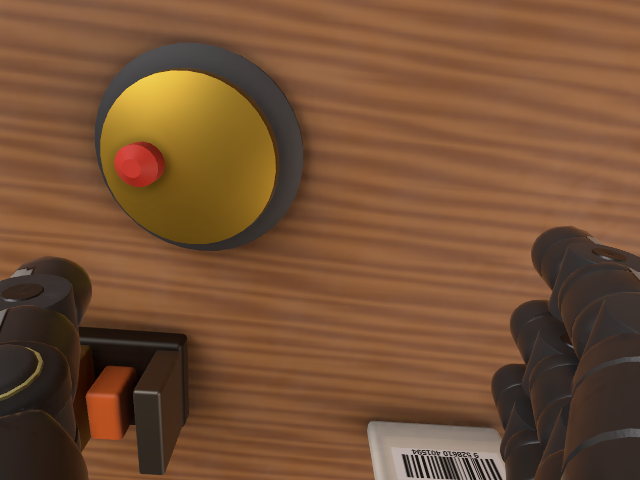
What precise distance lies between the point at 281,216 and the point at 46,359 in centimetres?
25.0

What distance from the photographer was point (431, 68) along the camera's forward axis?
312mm

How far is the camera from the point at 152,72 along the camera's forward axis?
0.962 ft

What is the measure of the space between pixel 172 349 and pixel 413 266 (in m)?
0.23

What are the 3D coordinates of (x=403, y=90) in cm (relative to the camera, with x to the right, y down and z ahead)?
(6.4, -11.5, 31.7)

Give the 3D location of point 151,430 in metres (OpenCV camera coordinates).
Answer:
(-0.137, 0.155, 0.334)

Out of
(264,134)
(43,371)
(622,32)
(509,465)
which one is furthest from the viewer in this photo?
(622,32)

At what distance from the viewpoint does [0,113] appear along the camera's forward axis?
0.32m

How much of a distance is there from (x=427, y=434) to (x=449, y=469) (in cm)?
4.2

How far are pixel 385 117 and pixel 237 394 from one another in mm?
303

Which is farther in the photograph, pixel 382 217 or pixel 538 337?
pixel 382 217

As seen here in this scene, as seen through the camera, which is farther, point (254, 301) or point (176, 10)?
point (254, 301)

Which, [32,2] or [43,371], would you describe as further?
[32,2]

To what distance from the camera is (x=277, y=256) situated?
1.196ft

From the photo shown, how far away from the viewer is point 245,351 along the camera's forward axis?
400mm

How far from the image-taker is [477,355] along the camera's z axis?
40.7 cm

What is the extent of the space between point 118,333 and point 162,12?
0.27 m

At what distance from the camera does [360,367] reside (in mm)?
410

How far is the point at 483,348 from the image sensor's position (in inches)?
15.93

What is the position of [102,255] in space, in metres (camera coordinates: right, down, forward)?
(-0.191, 0.014, 0.361)

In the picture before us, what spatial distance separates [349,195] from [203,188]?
0.12m

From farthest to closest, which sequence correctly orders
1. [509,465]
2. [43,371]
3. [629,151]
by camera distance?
1. [629,151]
2. [509,465]
3. [43,371]

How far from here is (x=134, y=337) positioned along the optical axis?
1.228 ft
